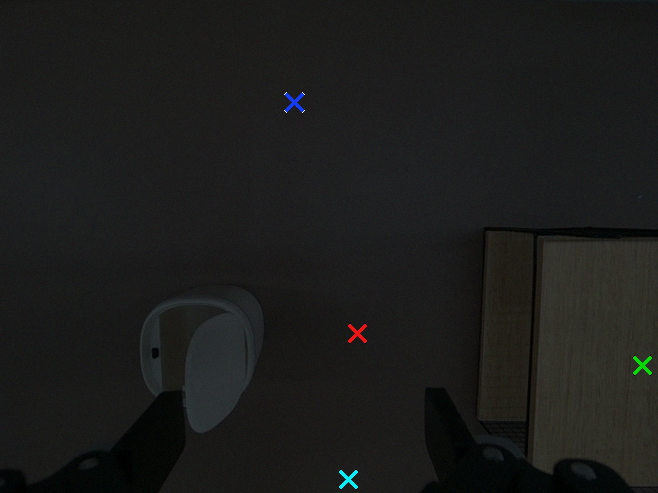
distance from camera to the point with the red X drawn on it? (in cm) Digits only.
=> 62.0
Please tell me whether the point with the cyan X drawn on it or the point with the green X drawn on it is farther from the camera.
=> point with the cyan X drawn on it
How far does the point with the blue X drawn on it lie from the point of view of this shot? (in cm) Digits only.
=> 59.5
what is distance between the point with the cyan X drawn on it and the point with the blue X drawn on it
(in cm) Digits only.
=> 58.6
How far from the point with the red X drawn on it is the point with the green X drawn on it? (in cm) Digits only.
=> 35.5
